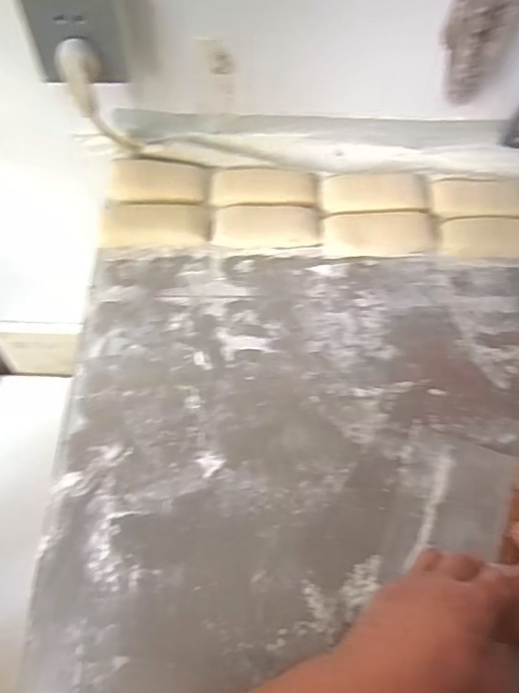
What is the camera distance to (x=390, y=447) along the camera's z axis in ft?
1.64

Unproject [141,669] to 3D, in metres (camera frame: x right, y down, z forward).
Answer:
(-0.086, 0.236, 0.411)

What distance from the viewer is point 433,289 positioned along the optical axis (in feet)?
1.93

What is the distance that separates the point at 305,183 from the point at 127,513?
40.5 centimetres

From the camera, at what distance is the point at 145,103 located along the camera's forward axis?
612 millimetres

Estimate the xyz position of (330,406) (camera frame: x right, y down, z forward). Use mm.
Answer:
(65, 55, 516)

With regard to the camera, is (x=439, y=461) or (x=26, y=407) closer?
(x=439, y=461)

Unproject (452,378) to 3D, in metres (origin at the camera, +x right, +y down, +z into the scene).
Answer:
(0.183, 0.030, 0.536)

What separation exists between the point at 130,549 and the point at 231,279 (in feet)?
0.91

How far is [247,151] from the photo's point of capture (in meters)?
0.66

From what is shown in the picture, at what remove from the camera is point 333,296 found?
0.58m

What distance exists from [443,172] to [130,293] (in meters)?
0.39

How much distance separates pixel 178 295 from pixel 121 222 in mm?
112

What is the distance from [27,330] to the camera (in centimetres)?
107.8

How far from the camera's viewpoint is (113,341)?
53.9 centimetres

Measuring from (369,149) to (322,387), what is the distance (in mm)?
313

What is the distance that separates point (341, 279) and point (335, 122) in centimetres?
20.3

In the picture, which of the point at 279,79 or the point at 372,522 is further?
the point at 279,79

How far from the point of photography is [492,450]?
48.9 centimetres

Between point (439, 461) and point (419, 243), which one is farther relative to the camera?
point (419, 243)

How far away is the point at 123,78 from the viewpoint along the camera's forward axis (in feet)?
1.78

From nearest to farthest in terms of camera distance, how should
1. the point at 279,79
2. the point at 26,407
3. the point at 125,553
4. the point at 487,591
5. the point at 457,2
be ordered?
1. the point at 487,591
2. the point at 125,553
3. the point at 457,2
4. the point at 279,79
5. the point at 26,407

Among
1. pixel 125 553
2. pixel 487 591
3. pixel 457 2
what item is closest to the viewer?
pixel 487 591
